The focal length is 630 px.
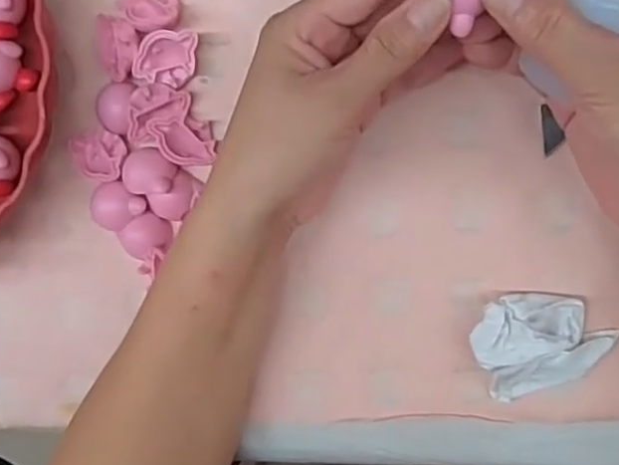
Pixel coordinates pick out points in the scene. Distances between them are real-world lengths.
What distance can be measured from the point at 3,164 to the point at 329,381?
0.209m

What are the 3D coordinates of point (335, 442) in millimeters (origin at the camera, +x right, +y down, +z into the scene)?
(15, 116, 341)

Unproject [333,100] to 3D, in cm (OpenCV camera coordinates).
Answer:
(1.0, -5.2, 25.0)

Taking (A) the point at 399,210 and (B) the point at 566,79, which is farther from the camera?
(A) the point at 399,210

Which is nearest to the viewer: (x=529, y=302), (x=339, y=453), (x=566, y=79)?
(x=566, y=79)

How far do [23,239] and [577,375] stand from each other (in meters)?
0.317

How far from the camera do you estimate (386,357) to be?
1.085 feet

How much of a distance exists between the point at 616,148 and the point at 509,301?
0.101 metres

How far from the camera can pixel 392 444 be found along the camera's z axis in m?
0.333

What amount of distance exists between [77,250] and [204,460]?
0.474 feet

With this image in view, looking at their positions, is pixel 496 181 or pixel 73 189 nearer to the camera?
pixel 496 181

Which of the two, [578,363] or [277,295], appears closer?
[578,363]

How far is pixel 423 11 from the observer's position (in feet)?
0.803

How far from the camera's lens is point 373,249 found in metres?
0.331

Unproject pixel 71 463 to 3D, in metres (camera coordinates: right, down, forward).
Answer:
(-0.116, 0.114, 0.312)

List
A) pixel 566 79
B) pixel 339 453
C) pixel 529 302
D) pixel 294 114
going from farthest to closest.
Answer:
pixel 339 453, pixel 529 302, pixel 294 114, pixel 566 79

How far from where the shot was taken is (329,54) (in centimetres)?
26.9

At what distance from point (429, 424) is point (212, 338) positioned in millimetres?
126

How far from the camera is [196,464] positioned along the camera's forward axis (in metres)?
0.310

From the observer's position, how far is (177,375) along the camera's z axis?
29.6 cm

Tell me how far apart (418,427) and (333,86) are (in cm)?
18.7

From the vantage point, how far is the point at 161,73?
1.130 ft

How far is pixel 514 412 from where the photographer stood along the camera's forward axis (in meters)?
0.320
